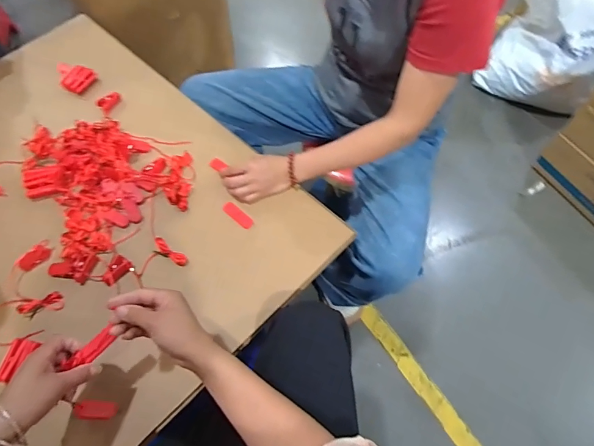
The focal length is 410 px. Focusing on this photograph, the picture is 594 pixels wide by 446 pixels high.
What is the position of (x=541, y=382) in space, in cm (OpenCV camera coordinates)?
(61.7, 40.1, 103.9)

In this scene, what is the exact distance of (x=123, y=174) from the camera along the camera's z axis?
2.373 ft

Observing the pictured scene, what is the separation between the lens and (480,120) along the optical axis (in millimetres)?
1386

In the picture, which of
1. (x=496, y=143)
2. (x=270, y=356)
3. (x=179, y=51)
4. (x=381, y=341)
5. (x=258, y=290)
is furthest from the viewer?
(x=496, y=143)

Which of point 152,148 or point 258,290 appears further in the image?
point 152,148

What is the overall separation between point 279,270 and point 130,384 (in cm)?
27.1

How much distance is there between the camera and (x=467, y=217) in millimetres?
1211

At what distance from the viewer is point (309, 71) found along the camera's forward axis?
91.5 centimetres

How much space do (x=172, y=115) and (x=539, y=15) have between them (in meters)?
1.158

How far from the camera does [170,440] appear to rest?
0.964 m

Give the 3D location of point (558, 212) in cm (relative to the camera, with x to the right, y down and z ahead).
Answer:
(78.2, -3.2, 123.3)

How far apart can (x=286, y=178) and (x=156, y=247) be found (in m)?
0.250

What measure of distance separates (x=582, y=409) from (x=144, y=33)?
143.9cm

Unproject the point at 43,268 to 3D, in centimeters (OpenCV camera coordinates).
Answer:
(-41.5, 7.5, 67.5)

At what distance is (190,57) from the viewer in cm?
117.8

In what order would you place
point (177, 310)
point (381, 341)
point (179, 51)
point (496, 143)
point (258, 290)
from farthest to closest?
point (496, 143)
point (179, 51)
point (381, 341)
point (258, 290)
point (177, 310)

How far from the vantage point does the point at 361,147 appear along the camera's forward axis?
2.293 ft

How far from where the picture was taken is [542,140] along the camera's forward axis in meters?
1.351

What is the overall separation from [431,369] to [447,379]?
4.5 cm

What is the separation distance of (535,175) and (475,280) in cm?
42.3

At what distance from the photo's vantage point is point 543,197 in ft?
4.090

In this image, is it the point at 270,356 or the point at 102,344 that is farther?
the point at 270,356
